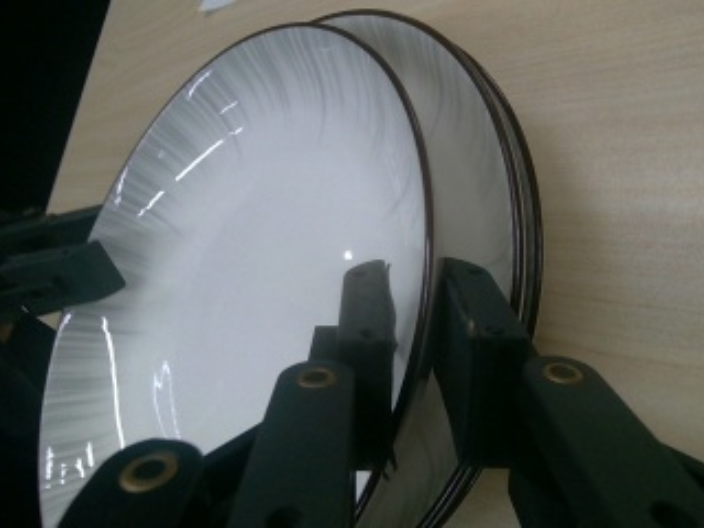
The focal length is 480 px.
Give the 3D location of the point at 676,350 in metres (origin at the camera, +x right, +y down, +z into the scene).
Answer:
(0.076, 0.020, 0.109)

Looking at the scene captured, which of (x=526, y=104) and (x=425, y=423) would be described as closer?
(x=425, y=423)

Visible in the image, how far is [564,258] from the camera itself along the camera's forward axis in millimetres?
132

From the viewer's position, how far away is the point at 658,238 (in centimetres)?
11.6

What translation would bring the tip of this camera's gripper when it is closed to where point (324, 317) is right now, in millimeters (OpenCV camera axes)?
(-22, 13, 59)

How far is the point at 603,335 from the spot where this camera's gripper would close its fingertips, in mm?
54

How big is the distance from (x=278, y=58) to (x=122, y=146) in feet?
0.881

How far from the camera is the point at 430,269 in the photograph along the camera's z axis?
8.7 centimetres

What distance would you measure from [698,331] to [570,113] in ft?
0.230

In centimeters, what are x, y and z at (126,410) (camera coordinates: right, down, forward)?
(-9.5, 6.2, 20.4)

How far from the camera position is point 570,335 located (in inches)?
4.96

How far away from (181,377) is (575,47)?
190 millimetres

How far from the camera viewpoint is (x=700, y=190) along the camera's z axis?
4.43 inches

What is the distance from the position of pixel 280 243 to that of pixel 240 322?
3.7cm

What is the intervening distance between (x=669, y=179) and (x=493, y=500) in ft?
0.314

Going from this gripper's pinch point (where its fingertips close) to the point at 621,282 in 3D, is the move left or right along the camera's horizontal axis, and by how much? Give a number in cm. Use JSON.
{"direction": "right", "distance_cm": 5.6}

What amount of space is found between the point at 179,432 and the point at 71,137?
1.362 feet

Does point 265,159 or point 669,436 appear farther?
point 265,159

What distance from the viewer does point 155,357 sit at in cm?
20.8

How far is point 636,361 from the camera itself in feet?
0.373

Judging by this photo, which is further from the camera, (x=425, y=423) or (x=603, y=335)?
(x=603, y=335)

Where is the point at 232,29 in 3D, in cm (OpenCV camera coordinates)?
(-7.6, -14.9, 30.5)

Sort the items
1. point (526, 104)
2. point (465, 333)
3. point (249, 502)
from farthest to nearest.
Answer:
point (526, 104), point (465, 333), point (249, 502)

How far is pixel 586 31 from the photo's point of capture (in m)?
0.142

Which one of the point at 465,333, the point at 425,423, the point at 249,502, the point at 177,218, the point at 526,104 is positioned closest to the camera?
the point at 249,502

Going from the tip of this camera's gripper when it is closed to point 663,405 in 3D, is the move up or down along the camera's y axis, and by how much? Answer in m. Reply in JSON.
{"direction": "down", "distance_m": 0.027}

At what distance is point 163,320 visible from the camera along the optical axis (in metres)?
0.212
